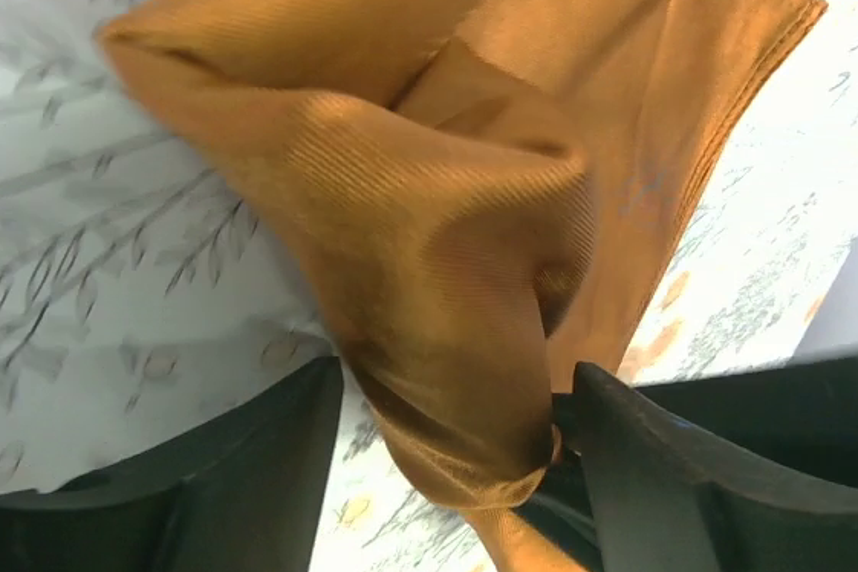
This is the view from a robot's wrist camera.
(1) In this picture, how far from the camera is the cloth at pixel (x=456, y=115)? Tell me briefly.
Solution: Maybe 121 mm.
(2) Does the extended centerline of the gripper come within 20 mm of the cloth?
Solution: no
